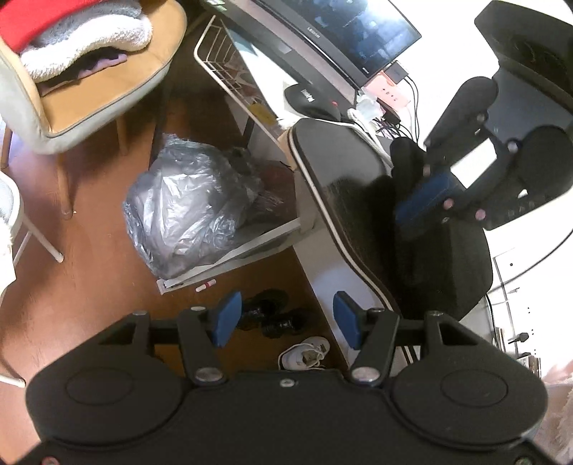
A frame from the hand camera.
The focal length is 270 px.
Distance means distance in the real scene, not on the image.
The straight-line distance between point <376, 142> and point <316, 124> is 15.7 cm.
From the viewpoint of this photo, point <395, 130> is 69.3 cm away.
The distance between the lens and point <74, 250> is 64.7 cm.
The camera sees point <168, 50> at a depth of 56.9 cm.
